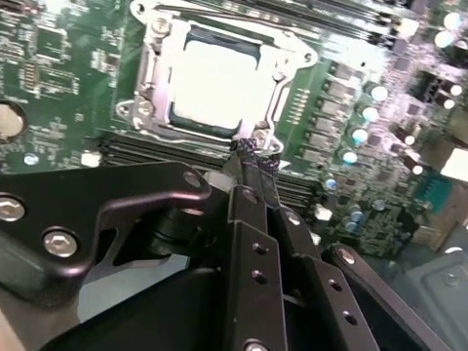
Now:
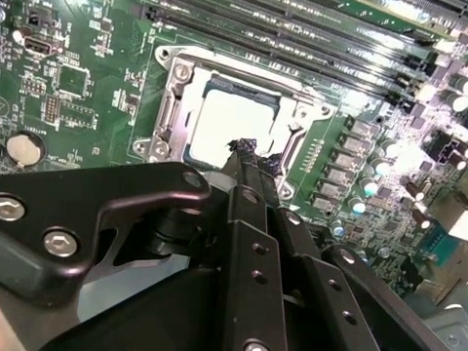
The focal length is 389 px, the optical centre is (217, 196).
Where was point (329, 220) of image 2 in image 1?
[320, 175]
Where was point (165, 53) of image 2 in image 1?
[141, 7]
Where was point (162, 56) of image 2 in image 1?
[138, 10]
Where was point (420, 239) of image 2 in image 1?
[414, 188]
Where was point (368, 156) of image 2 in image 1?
[355, 103]
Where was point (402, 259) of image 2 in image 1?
[397, 211]
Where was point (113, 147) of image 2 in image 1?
[96, 112]
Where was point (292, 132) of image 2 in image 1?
[276, 82]
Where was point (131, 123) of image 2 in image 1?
[112, 85]
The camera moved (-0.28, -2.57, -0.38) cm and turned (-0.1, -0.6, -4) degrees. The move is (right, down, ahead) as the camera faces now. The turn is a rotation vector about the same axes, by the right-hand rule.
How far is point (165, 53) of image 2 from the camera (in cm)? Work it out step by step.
Match in image 1: (141, 7)
Lens distortion: small
Corrected for the turn = (141, 7) rotated by (0.1, 0.6, 4) degrees = (159, 2)
Parallax in y = 2 - 53 = -51 px
Pixels from centre = 2 - 196 = -194 px
Depth = (focal length * move down - pixels from centre * move ahead) / parallax = (389 * (-2.57) - (-194) * (-0.38)) / (-51) = (-999.73 - 73.72) / (-51) = -1073.45 / (-51) = 21.0 cm
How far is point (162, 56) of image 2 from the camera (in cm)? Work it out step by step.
Match in image 1: (138, 10)
Lens distortion: small
Corrected for the turn = (138, 10) rotated by (0.1, 0.6, 4) degrees = (155, 5)
Parallax in y = 5 - 56 = -51 px
Pixels from centre = 5 - 196 = -191 px
Depth = (focal length * move down - pixels from centre * move ahead) / parallax = (389 * (-2.57) - (-191) * (-0.38)) / (-51) = (-999.73 - 72.58) / (-51) = -1072.31 / (-51) = 21.0 cm
